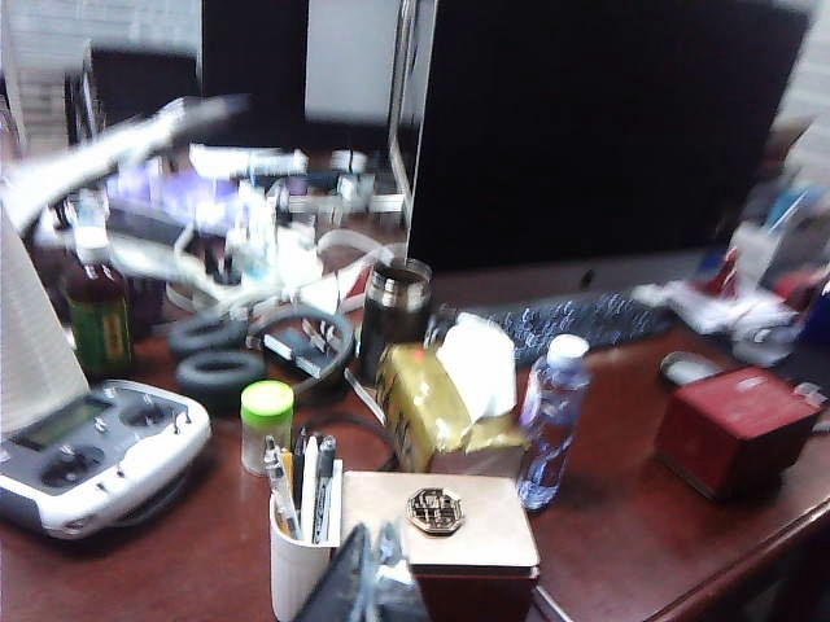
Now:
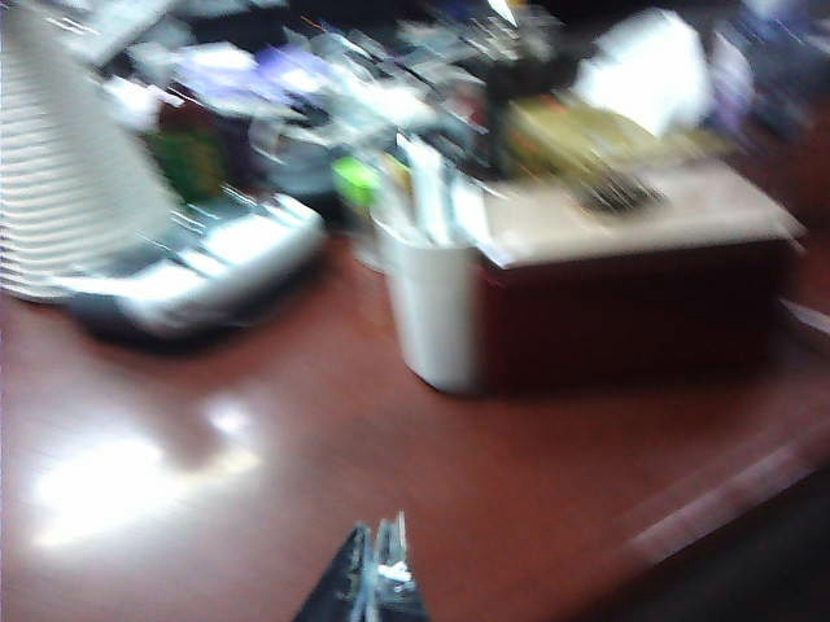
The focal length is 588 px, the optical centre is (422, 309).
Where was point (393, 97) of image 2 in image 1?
[292, 257]
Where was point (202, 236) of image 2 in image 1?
[109, 445]
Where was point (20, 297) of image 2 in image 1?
out of view
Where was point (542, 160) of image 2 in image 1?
[398, 407]
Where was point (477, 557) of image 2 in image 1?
out of view
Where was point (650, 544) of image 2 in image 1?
out of view
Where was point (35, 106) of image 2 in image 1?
out of view
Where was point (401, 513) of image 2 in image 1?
out of view
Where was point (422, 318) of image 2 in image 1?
[285, 581]
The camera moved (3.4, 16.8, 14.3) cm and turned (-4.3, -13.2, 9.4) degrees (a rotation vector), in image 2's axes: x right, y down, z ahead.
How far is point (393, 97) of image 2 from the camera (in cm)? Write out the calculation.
In image 1: (292, 257)
Lens distortion: small
Corrected for the turn = (292, 257) rotated by (4.3, 13.2, -9.4) degrees = (418, 225)
Disparity in y = 225 - 97 = 128 px
Pixels from centre = 225 - 309 = -84 px
Depth = (focal length * move down - pixels from centre * move ahead) / disparity = (588 * 16.8 - (-84) * 14.3) / 128 = (9878.4 - (-1201.2)) / 128 = 11079.6 / 128 = 86.6 cm
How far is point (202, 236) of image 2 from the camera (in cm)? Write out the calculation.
In image 1: (109, 445)
Lens distortion: small
Corrected for the turn = (109, 445) rotated by (4.3, 13.2, -9.4) degrees = (289, 424)
Disparity in y = 424 - 236 = 188 px
Pixels from centre = 424 - 309 = 115 px
Depth = (focal length * move down - pixels from centre * move ahead) / disparity = (588 * 16.8 - 115 * 14.3) / 188 = (9878.4 - 1644.5) / 188 = 8233.9 / 188 = 43.8 cm
